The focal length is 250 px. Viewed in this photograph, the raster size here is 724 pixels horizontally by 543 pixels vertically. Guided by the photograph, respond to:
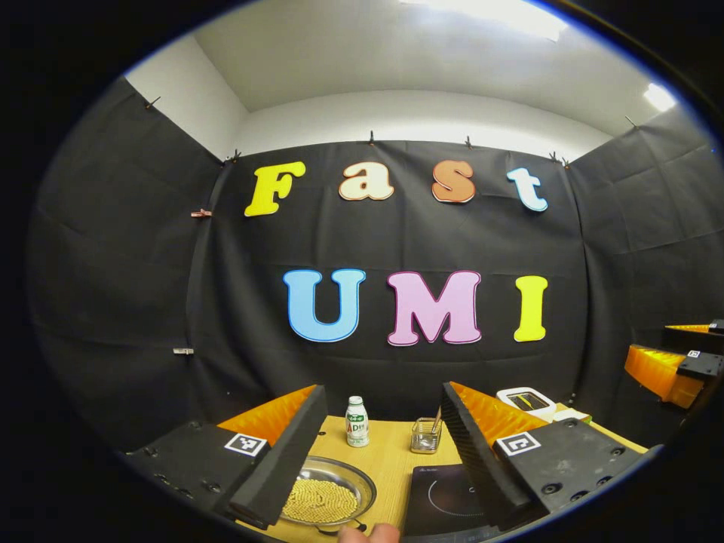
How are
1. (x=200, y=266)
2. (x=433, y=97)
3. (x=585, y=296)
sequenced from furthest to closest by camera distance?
(x=433, y=97) > (x=200, y=266) > (x=585, y=296)

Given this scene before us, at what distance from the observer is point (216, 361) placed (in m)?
0.887

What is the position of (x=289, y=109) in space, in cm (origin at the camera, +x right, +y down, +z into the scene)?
(-55.0, -131.0, 130.7)

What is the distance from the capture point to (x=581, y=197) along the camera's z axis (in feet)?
2.515

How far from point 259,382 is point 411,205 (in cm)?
105.9

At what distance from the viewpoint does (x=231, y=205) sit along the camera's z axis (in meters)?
1.067

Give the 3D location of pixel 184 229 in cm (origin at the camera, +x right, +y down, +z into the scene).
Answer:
(-90.0, -24.0, 95.9)

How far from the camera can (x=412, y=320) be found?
852 mm

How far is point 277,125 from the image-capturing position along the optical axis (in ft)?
4.186

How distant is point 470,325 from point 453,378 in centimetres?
24.7

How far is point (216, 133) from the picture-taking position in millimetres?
1163

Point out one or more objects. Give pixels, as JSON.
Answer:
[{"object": "bright ceiling light", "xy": [497, 11]}, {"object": "white ceiling", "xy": [384, 53]}]

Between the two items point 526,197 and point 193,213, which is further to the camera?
point 193,213

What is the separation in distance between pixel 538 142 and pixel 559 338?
124.1cm

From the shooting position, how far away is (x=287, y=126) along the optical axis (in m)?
1.259

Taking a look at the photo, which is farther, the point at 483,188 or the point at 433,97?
the point at 433,97

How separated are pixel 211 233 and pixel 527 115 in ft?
6.857

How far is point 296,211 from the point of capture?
1003mm
